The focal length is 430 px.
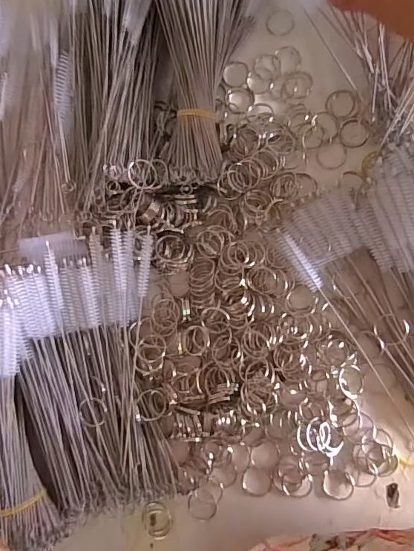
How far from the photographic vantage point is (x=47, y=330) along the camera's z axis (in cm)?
36.2

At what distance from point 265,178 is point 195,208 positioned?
0.210 ft

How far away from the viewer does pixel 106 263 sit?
0.368 m

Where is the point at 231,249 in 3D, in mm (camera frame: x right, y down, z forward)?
(21, -21, 359)

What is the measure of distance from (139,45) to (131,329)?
23.8cm

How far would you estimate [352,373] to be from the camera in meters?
0.343

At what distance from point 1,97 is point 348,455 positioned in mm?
440

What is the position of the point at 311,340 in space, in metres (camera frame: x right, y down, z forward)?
(0.086, 0.052, 0.347)

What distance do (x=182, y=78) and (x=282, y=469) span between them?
0.328 meters

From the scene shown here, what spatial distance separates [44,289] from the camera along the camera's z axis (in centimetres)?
36.2

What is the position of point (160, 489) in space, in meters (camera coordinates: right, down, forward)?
(-0.037, 0.177, 0.364)

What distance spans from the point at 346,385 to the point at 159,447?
0.533 feet

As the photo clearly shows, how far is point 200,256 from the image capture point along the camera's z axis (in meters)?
0.372

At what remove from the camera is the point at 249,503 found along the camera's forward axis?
356 millimetres

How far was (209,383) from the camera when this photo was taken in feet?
1.183

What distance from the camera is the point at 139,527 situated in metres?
0.373

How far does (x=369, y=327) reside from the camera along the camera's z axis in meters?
0.336

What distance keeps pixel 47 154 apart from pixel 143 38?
5.06 inches
